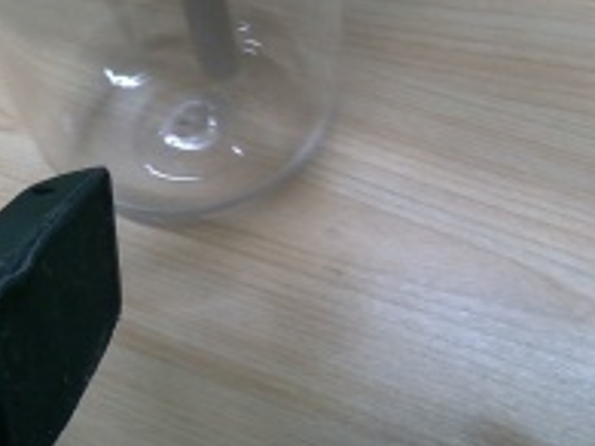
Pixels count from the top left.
> If you measured from the camera, would the point at (508,319) or the point at (242,111) be closer?
the point at (508,319)
> What's the z-distance of the point at (44,435) from the camera, in mm?
roughly 76 millimeters
> Which has the lower depth value, the point at (59,135) or the point at (132,429)?
the point at (132,429)
> How far off is the point at (337,319) from whoever took this picture, in mm?
roughly 138 millimeters
> For this image, is the point at (44,401) less than 200 millimeters away from the camera?
yes
